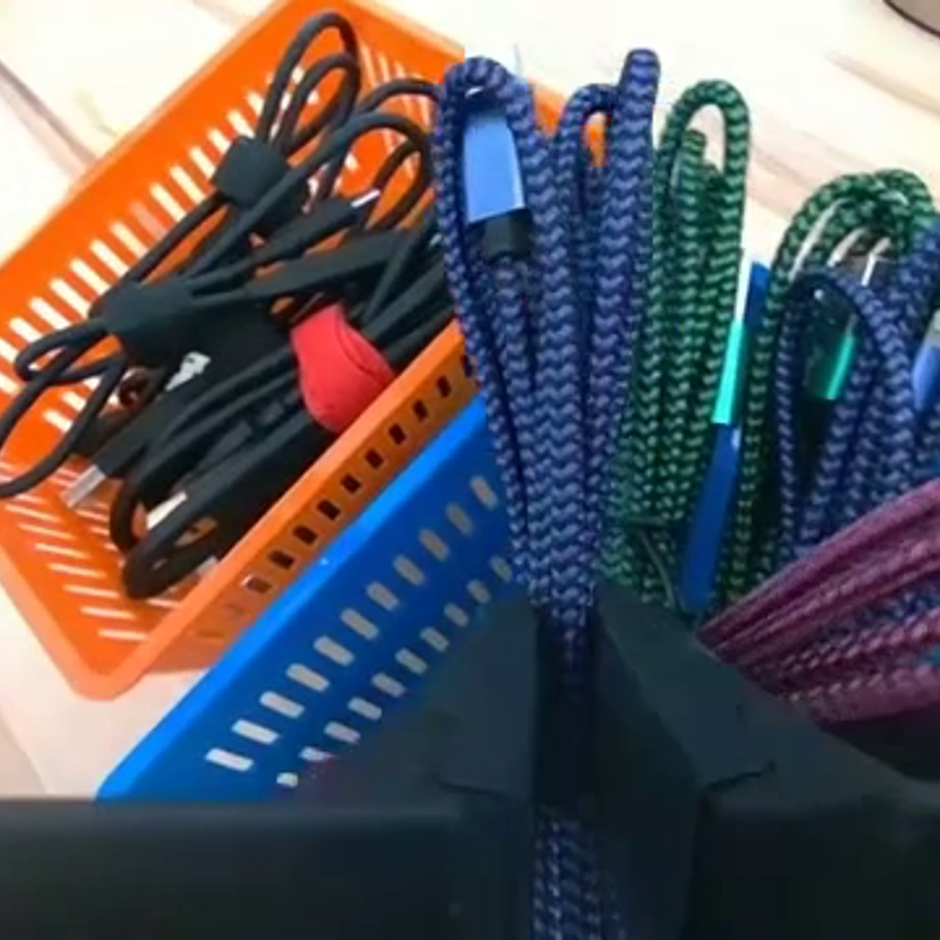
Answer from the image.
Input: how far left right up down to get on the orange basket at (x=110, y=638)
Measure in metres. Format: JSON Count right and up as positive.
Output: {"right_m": -0.084, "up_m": -0.034}
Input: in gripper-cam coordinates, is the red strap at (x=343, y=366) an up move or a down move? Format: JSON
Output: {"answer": "up"}
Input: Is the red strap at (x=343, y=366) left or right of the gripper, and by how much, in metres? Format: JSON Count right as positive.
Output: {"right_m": -0.039}
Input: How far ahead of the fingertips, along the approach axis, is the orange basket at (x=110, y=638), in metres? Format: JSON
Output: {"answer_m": 0.050}
